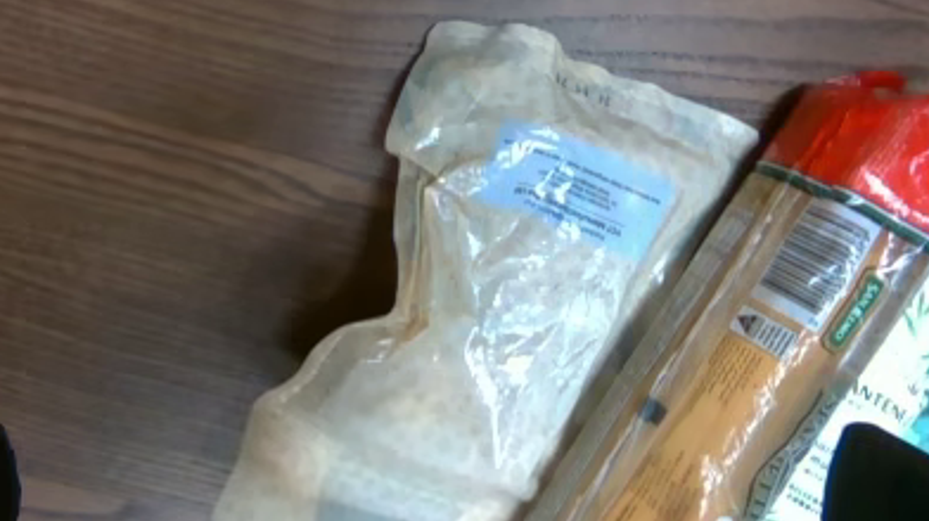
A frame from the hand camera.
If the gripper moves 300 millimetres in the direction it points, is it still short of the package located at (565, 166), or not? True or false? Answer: false
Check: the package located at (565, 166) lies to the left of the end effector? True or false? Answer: false
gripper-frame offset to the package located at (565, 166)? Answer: right: 58 millimetres, down: 42 millimetres, forward: 189 millimetres
